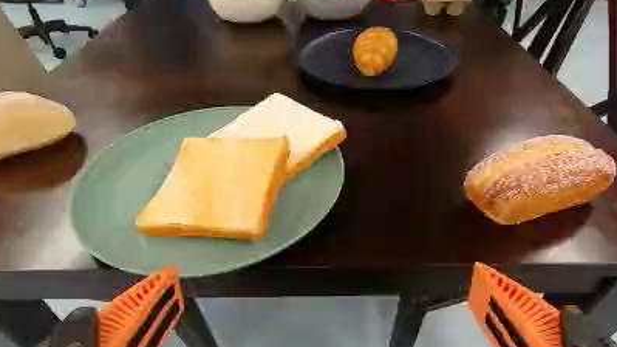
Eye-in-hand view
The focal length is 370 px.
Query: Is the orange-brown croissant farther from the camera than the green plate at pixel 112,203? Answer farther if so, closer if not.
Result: Farther
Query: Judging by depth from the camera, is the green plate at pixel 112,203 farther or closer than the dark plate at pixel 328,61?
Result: Closer
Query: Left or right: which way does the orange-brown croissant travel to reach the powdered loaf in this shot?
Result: Right
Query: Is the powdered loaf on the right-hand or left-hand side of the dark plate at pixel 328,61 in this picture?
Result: Right
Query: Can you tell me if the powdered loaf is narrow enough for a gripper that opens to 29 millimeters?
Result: No
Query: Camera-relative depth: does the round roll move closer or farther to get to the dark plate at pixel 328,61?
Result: Farther
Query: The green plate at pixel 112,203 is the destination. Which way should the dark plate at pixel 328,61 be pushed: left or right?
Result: Left
